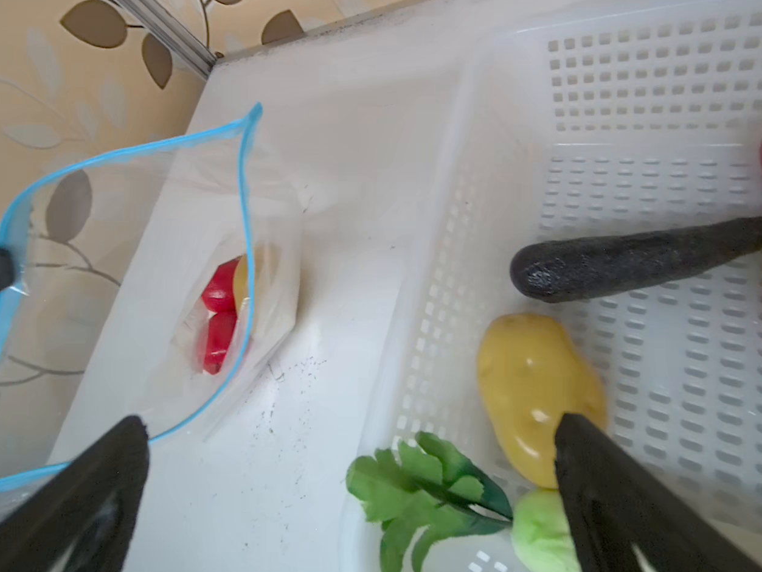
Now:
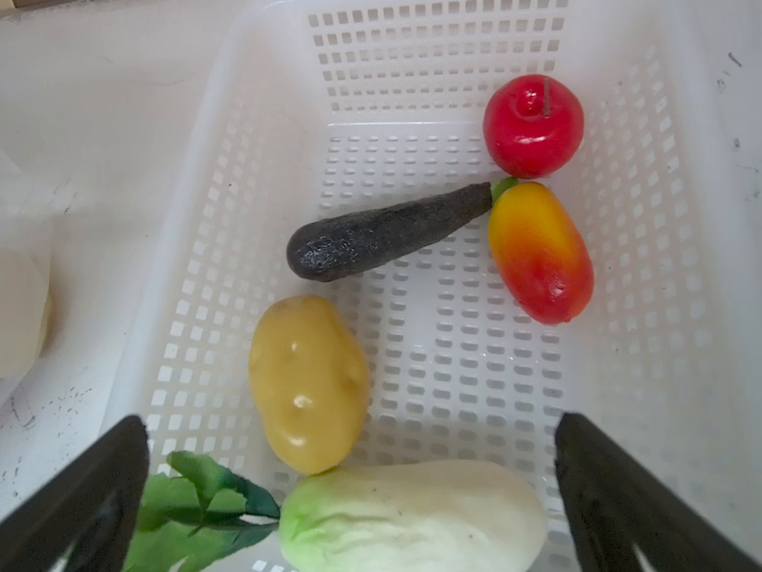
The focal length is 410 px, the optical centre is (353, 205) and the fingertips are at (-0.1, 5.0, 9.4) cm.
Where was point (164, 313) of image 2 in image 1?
[418, 313]
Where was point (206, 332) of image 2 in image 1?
[443, 333]
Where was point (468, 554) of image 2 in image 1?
out of view
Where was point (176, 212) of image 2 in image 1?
[426, 225]
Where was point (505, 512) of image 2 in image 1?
out of view
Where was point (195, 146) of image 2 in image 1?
[442, 169]
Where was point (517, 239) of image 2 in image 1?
out of view
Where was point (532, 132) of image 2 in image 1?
out of view
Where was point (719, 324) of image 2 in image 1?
out of view
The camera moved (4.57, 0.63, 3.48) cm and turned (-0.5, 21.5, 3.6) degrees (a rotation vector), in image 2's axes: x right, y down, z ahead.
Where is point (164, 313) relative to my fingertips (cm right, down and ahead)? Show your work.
Match in image 1: (418, 313)
Lens distortion: small
Corrected for the turn = (418, 313) rotated by (0.5, -21.5, -3.6) degrees = (269, 311)
Shift in x = 269 − 164 = 105 px
Pixels from centre = 269 − 353 = -84 px
Depth = (focal length × move right − pixels from centre × move ahead) / shift = (410 × 4.57 − (-84) × 3.48) / 105 = (1873.7 − (-292.32)) / 105 = 2166.02 / 105 = 20.6 cm
Right of the camera ≈ -9.5 cm
Down from the camera ≈ 5.1 cm
Offset = (right, down, depth) − fingertips = (-9.5, 5.1, 20.6) − (-0.1, 5.0, 9.4) = (-9.4, 0.1, 11.2) cm
If I closed now, would that point be between the fingertips? no
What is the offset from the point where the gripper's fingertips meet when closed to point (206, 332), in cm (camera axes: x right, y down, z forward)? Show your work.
Match in image 1: (443, 333)
Lens distortion: small
Corrected for the turn = (443, 333) rotated by (0.5, -21.5, -3.6) degrees = (295, 326)
Shift in x = 295 − 206 = 89 px
Pixels from centre = 295 − 353 = -58 px
Depth = (focal length × move right − pixels from centre × move ahead) / shift = (410 × 4.57 − (-58) × 3.48) / 89 = (1873.7 − (-201.84)) / 89 = 2075.54 / 89 = 23.3 cm
Right of the camera ≈ -8.4 cm
Down from the camera ≈ 6.8 cm
Offset = (right, down, depth) − fingertips = (-8.4, 6.8, 23.3) − (-0.1, 5.0, 9.4) = (-8.3, 1.8, 13.9) cm
If I closed now, would that point be between the fingertips? no
